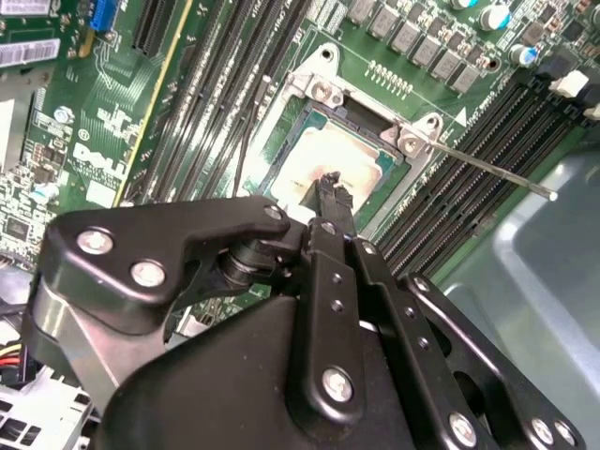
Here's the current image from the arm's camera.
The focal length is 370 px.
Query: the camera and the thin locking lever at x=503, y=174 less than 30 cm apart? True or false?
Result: True.
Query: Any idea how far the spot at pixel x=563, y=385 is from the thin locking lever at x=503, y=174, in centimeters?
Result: About 7.8 cm.
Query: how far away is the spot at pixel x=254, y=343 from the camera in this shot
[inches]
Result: About 2.8 in.
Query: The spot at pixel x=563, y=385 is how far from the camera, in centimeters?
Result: About 12.9 cm.
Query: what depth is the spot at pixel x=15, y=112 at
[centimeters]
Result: About 16.3 cm.
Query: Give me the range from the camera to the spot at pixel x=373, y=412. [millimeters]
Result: About 71 mm.
